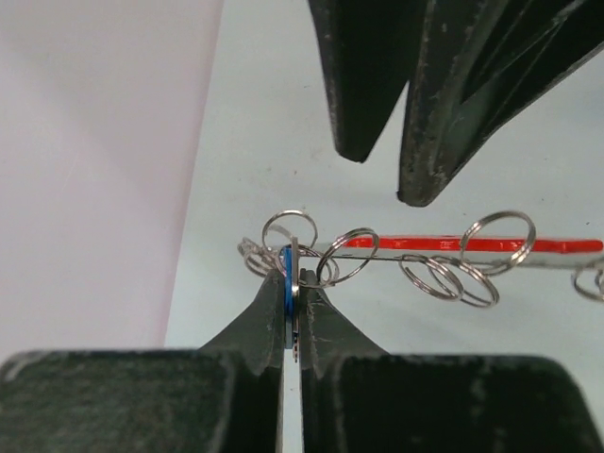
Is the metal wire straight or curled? Curled into loops.
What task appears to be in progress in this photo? A gripper appears to be manipulating a thin blue and metallic object beside a set of curled metal wire loops.
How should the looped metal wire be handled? Gently, without bending or snagging the loops.
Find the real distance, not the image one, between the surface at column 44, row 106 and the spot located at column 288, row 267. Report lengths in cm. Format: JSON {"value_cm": 53.3}
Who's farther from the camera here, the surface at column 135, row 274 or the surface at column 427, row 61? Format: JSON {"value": "surface at column 135, row 274"}
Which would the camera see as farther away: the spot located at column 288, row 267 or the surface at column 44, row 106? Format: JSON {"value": "surface at column 44, row 106"}
